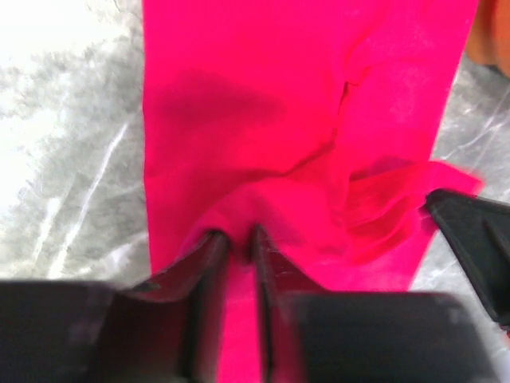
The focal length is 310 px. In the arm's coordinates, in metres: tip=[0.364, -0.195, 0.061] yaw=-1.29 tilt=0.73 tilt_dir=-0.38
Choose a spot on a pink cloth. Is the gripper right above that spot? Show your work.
Pink cloth: pixel (292, 113)
Spot straight below the gripper: (241, 230)
Error right in the image ≈ 0.049 m
Error up in the image ≈ 0.050 m
Image right, in the arm's axes = (cos(yaw), sin(yaw)) = (cos(-1.29), sin(-1.29)) = (0.277, -0.961)
Image up, in the arm's axes = (-sin(yaw), cos(yaw)) = (0.961, 0.277)
Move = error right × image right + error up × image up = 0.049 × (0.277, -0.961) + 0.050 × (0.961, 0.277) = (0.062, -0.033) m
Goal = tip + move = (0.364, -0.195) + (0.062, -0.033) = (0.426, -0.228) m
Length of the move = √(0.062² + (-0.033)²) = 0.070 m
Lined up (within 0.02 m)? 0.070 ≥ 0.02, so no
